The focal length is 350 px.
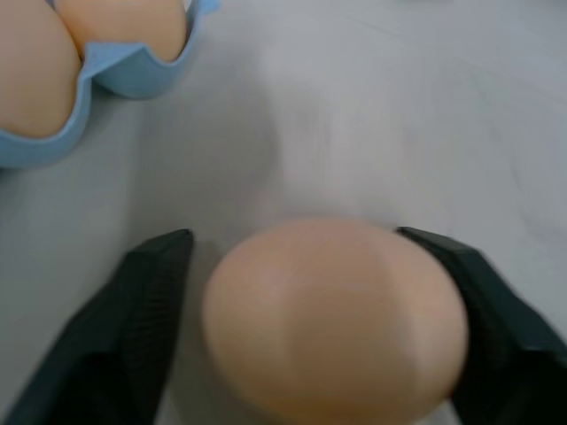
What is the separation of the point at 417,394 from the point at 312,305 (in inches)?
0.91

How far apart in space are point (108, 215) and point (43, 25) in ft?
0.17

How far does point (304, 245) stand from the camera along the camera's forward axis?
2.72 inches

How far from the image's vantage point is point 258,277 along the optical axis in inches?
2.59

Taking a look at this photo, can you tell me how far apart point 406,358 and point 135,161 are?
3.77 inches

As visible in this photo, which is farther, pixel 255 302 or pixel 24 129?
pixel 24 129

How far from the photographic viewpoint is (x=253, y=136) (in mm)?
125

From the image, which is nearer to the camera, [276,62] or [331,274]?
[331,274]

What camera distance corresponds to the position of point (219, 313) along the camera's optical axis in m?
0.07

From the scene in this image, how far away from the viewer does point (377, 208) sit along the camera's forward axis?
0.12 m

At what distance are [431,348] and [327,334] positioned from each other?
0.060 ft

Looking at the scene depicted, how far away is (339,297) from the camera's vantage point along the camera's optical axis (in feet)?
0.20

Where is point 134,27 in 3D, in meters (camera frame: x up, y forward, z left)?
(0.052, 0.099, 0.041)

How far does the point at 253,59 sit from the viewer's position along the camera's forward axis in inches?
5.50

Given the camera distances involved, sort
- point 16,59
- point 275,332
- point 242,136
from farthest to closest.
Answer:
point 242,136, point 16,59, point 275,332

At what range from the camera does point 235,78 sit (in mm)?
135

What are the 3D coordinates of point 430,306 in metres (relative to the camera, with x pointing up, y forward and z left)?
(-0.017, 0.063, -0.027)

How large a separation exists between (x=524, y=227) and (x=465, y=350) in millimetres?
75

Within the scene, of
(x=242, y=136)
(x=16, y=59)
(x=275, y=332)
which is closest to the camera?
(x=275, y=332)

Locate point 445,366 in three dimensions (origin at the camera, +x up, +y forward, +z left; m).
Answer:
(-0.027, 0.061, -0.029)

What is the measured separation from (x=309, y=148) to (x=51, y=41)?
0.08 meters

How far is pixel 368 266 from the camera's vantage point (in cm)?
6.5

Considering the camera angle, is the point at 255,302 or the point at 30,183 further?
the point at 30,183
